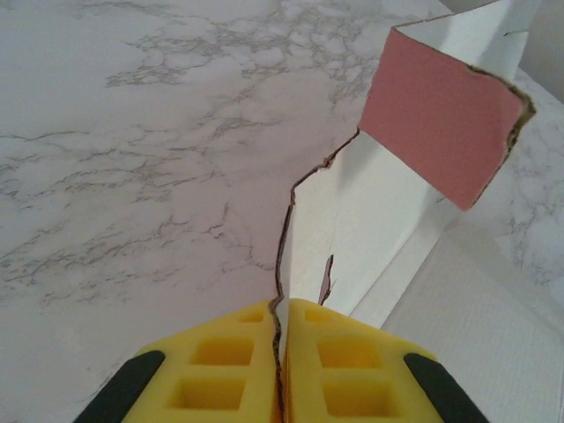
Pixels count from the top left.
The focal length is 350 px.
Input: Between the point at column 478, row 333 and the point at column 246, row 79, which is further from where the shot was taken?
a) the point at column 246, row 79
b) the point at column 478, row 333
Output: a
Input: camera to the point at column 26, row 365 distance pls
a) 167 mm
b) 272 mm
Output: a
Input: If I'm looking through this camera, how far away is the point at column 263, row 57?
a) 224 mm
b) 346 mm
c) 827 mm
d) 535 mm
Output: b
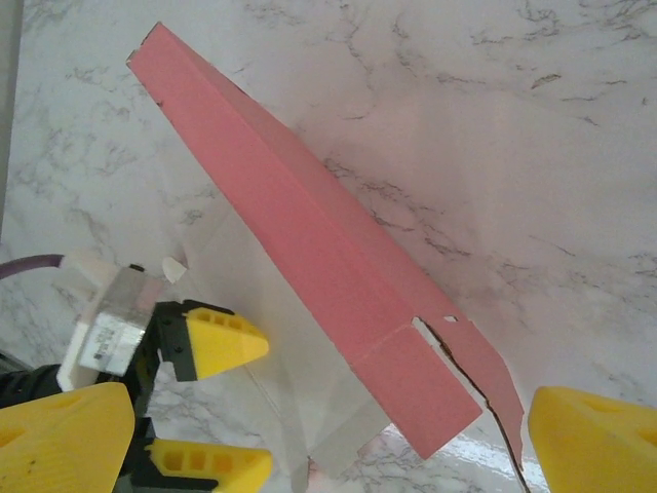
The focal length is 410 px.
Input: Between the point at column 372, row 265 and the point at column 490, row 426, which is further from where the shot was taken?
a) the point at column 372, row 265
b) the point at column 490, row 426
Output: b
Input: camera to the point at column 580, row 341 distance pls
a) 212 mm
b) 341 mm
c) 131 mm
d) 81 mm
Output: a
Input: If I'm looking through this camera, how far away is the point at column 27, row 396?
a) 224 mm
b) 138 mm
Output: a
